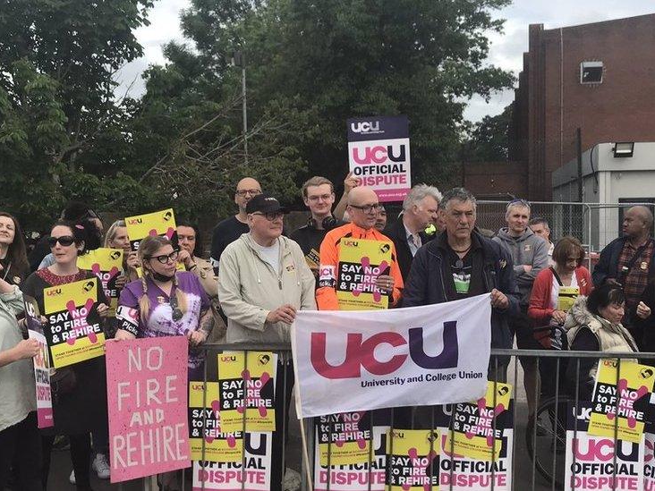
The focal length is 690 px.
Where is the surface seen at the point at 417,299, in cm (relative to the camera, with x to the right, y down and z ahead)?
(60, 36, 459)

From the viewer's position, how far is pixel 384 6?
24855 millimetres

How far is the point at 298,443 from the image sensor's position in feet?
20.1

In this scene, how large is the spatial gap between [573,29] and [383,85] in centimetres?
1276

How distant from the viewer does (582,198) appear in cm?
2151

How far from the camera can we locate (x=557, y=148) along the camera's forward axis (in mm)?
32459

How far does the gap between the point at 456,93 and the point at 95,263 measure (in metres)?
28.0

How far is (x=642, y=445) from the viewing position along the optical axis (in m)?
4.17

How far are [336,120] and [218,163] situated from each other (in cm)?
697

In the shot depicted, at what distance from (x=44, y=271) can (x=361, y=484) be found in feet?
8.09

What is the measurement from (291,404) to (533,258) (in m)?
2.57

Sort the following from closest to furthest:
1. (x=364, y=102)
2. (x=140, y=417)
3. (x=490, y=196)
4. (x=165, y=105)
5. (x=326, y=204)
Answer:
(x=140, y=417) < (x=326, y=204) < (x=165, y=105) < (x=364, y=102) < (x=490, y=196)

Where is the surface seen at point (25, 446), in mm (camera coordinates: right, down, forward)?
(-1790, 1195, 4167)

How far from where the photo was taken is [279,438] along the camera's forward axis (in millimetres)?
4363

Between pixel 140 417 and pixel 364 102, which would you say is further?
pixel 364 102

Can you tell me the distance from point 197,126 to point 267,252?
17.3m

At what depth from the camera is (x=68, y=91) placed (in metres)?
17.9

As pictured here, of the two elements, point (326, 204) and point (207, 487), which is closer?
point (207, 487)

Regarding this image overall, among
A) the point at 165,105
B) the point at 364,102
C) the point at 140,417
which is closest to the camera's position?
the point at 140,417

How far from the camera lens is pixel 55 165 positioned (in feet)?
53.6

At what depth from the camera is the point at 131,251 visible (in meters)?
5.82

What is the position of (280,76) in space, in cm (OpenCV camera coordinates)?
(-185, -668, 2743)

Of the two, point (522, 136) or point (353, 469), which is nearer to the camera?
point (353, 469)
